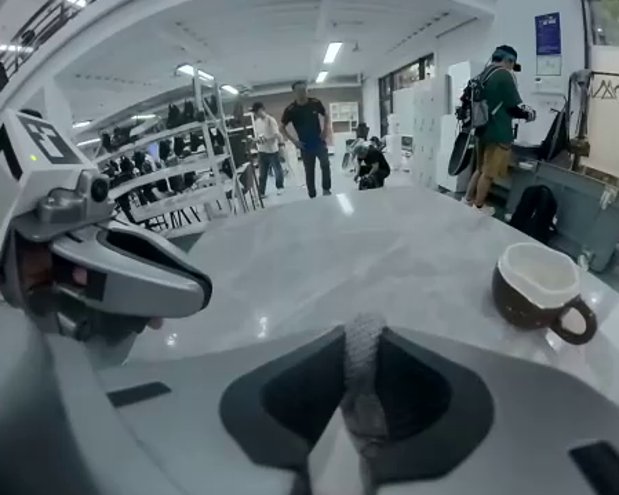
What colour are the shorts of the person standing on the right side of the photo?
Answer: Tan or yellowish brown
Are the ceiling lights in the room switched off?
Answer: No, the ceiling lights are switched on.
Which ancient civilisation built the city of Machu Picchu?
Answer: Machu Picchu was built by the Inca civilisation.
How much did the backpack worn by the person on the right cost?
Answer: The photo cannot show its price.
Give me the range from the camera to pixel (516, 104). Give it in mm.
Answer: 864
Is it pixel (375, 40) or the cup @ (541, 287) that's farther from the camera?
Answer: pixel (375, 40)
